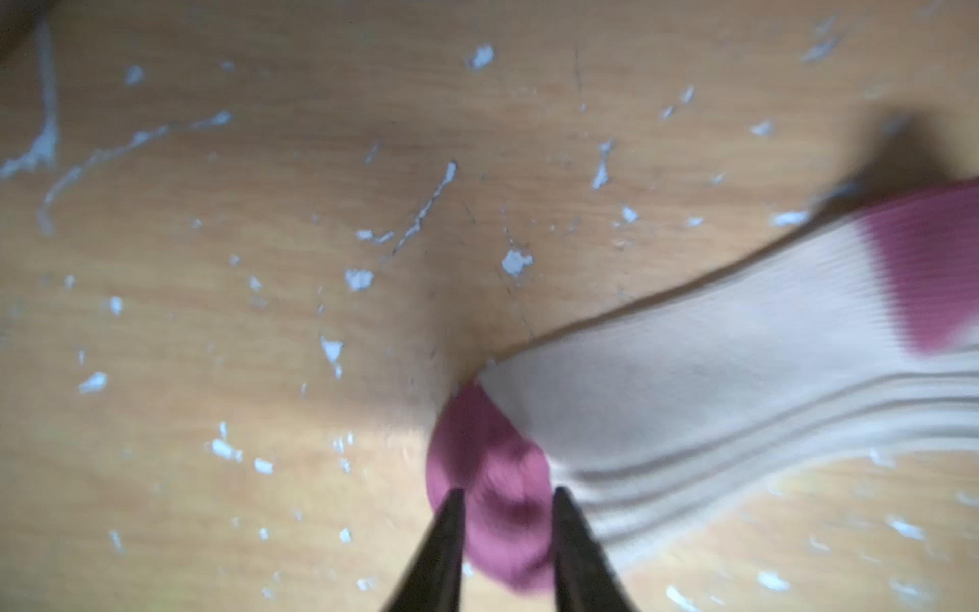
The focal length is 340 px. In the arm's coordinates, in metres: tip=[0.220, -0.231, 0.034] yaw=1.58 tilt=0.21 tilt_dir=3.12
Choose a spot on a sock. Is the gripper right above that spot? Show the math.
Sock: pixel (810, 360)
Spot straight below the gripper: (496, 466)
Gap right in the picture ≈ 0.101 m
Gap up in the picture ≈ 0.029 m
Picture right, in the arm's axes = (cos(yaw), sin(yaw)) = (cos(1.58), sin(1.58)) = (-0.009, 1.000)
Picture up, in the arm's axes = (-sin(yaw), cos(yaw)) = (-1.000, -0.009)
Move = gap right × picture right + gap up × picture up = 0.101 × (-0.009, 1.000) + 0.029 × (-1.000, -0.009) = (-0.030, 0.101) m
New position = tip + move = (0.220, -0.231) + (-0.030, 0.101) = (0.190, -0.130) m
Length of the move = √((-0.030)² + 0.101²) = 0.105 m
Lined up (within 0.02 m)? 0.105 ≥ 0.02, so no
